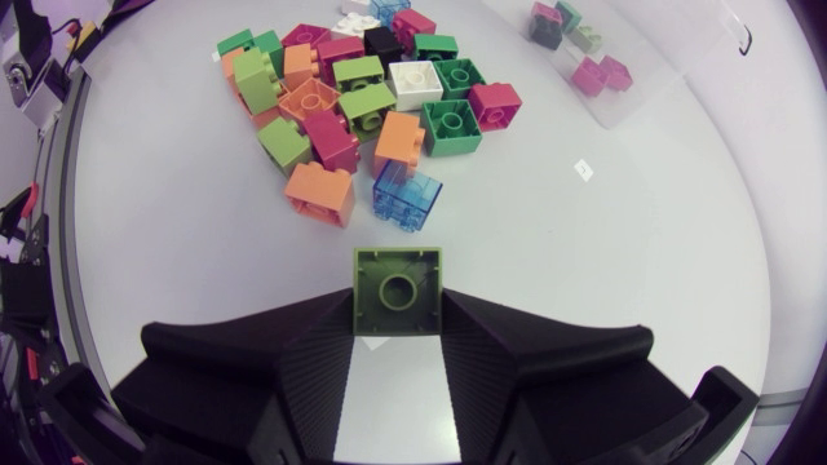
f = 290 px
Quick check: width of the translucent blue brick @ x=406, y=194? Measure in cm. 3.1
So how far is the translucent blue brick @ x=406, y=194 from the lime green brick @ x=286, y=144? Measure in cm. 7.3
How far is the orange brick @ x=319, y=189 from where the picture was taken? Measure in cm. 14.4
